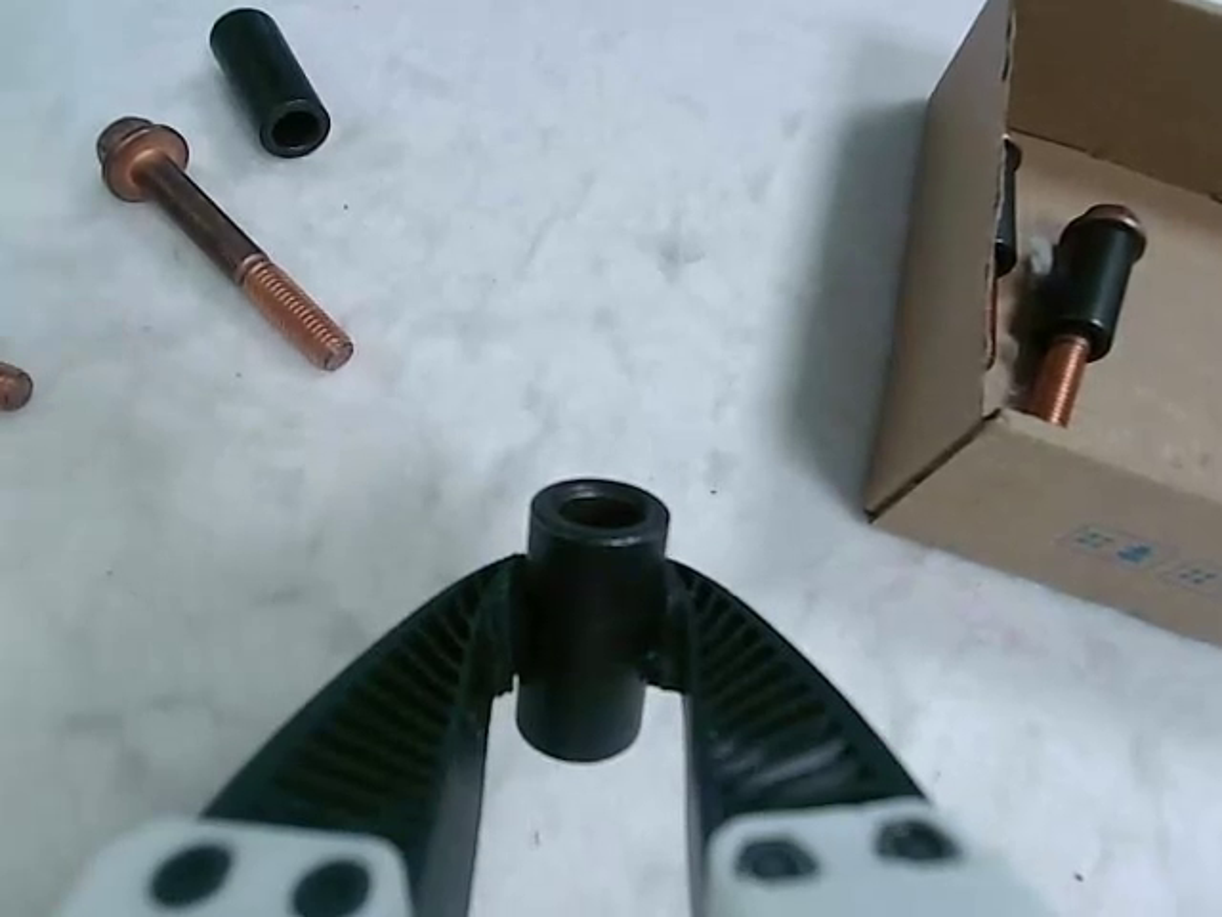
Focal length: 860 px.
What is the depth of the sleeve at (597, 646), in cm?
12.9
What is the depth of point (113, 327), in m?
0.196
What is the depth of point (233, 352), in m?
0.196
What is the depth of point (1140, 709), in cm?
18.1
